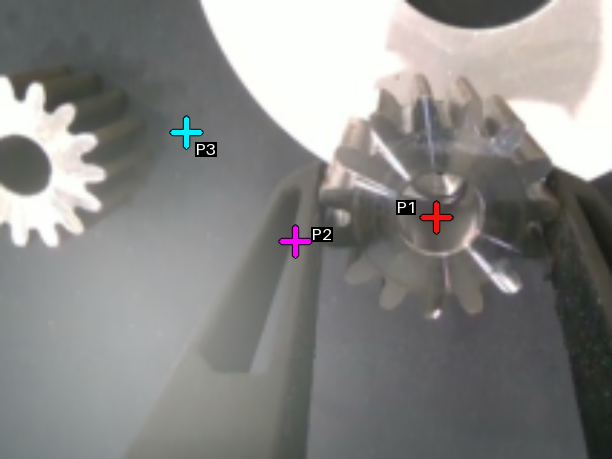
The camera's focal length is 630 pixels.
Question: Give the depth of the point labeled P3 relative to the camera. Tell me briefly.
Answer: Looks like 17.2 centimeters.

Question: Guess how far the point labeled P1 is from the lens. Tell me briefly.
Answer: About 11.0 centimeters from the camera.

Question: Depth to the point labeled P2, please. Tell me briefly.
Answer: Approximately 10.0 centimeters.

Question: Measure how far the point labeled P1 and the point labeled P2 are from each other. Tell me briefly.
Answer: About 2.7 centimeters apart.

